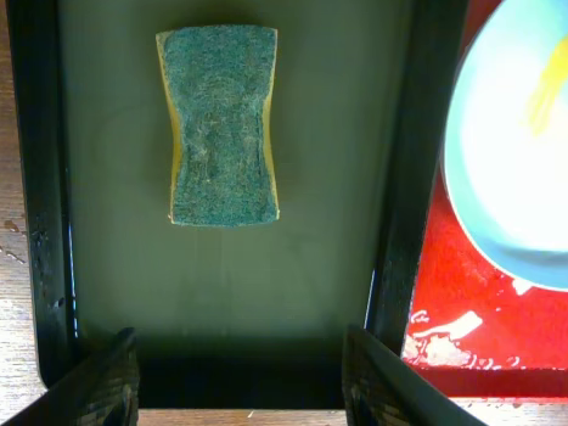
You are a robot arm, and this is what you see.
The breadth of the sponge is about 4.6 centimeters.
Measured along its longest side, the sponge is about 9.2 centimeters.
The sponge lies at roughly 17.7 centimeters from the camera.
